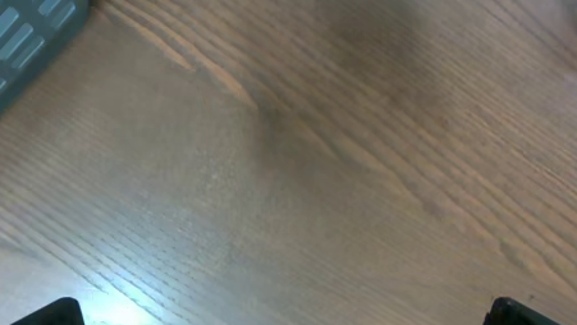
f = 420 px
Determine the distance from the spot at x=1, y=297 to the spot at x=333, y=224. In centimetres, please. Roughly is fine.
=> 26 cm
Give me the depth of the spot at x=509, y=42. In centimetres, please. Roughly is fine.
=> 39 cm
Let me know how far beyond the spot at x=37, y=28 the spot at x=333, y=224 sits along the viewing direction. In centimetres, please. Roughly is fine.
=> 8 cm
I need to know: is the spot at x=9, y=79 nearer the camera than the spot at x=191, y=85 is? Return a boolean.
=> True
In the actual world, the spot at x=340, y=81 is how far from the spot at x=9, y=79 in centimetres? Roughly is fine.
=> 25 cm
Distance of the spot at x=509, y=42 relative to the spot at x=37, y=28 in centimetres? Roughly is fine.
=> 39 cm
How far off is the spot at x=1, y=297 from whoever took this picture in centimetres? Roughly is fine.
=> 29 cm
